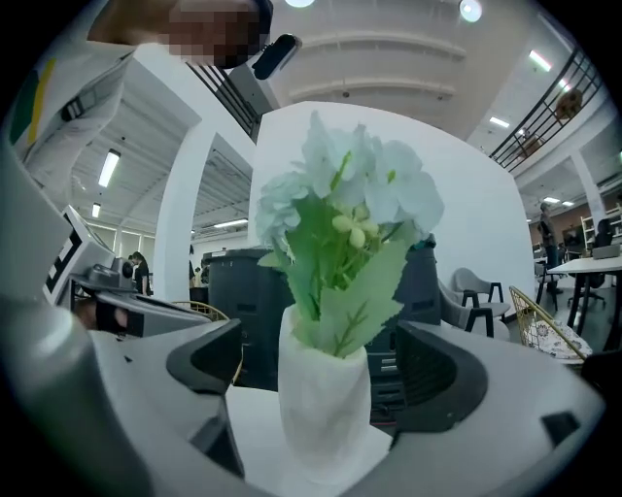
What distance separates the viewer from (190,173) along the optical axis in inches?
37.10

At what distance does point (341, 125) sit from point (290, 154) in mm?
806

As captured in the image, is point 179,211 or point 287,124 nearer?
point 179,211

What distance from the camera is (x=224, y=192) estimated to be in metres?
2.688

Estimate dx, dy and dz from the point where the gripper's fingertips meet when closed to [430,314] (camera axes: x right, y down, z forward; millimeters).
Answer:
(529, 242, 428)

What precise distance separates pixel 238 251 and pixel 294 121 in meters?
2.243

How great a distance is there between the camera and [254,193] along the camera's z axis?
1791mm

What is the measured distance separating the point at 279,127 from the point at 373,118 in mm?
1401

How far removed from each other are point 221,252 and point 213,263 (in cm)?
14.3

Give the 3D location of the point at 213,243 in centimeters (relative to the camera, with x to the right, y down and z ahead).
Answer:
(-383.3, -22.1, 492.6)

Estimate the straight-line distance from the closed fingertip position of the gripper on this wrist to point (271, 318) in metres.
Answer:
0.748

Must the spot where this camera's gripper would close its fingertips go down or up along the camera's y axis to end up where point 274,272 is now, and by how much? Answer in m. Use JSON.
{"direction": "down", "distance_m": 0.081}

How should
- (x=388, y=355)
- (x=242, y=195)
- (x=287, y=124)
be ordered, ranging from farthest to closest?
(x=242, y=195)
(x=287, y=124)
(x=388, y=355)

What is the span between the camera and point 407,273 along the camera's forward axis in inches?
22.77

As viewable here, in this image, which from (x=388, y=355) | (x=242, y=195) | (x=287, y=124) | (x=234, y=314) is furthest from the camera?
(x=242, y=195)

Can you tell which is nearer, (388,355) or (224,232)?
(388,355)

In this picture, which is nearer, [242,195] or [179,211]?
[179,211]

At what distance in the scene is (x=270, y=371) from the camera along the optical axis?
25.79 inches

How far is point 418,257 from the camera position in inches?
22.73

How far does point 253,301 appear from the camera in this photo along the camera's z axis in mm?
728

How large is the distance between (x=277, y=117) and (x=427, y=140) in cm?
229.3

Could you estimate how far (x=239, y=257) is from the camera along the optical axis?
2.464ft

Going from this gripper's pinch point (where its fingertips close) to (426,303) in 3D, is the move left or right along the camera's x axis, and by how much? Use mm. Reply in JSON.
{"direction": "right", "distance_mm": 506}

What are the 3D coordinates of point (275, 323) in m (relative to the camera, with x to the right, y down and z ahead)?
(-0.218, 0.416, 0.753)

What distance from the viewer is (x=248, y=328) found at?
702mm

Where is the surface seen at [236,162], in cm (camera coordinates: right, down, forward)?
(-105.6, -117.2, 168.8)

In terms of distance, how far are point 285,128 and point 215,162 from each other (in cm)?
115.0
